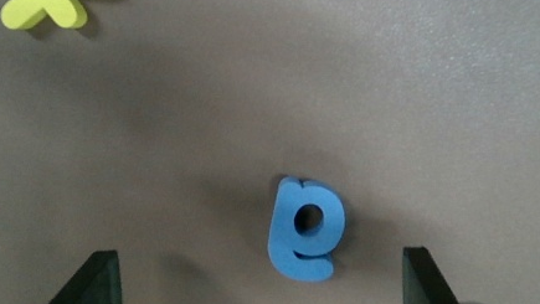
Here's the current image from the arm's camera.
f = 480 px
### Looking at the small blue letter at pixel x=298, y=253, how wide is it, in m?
0.024 metres

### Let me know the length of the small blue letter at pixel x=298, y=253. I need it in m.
0.034 metres

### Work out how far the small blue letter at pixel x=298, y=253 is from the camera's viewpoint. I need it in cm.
16.1 centimetres

